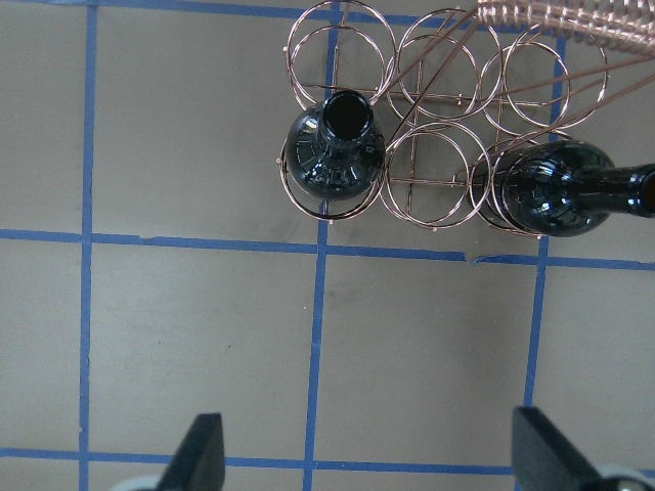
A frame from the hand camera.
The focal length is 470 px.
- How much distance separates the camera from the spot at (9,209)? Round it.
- Looks like 0.49 m.
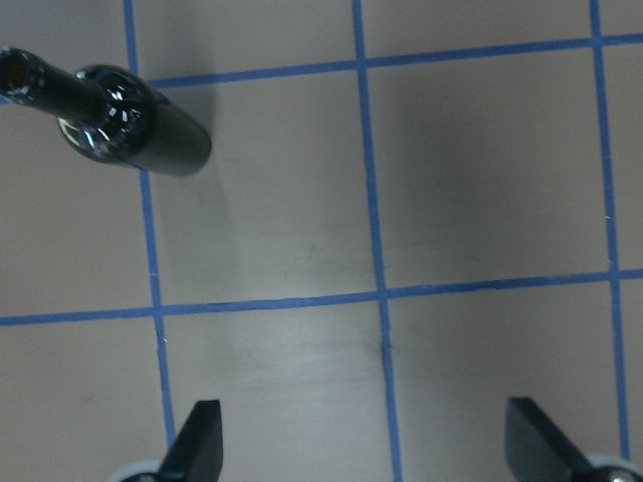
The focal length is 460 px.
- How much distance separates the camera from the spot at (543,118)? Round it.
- Looks like 0.48 m.
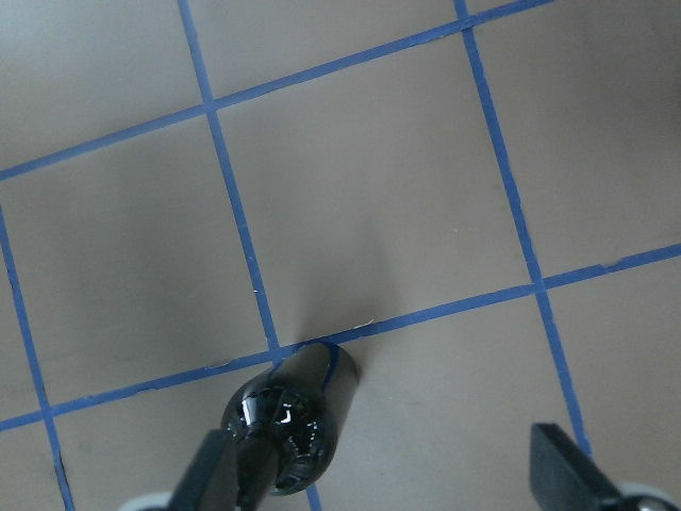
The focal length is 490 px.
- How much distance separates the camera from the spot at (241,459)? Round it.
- Looks like 0.24 m.
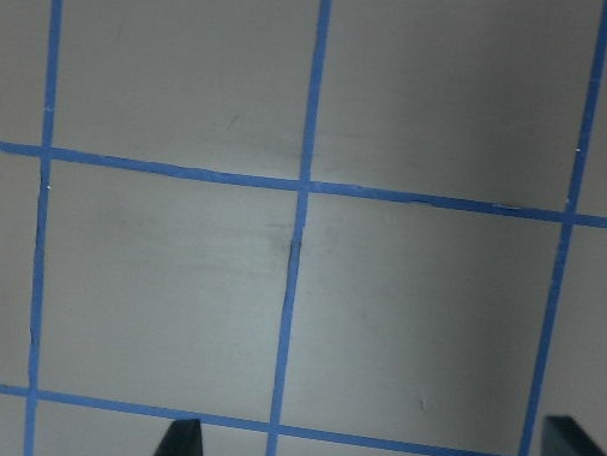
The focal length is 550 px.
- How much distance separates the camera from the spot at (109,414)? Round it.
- Looks like 0.56 m.
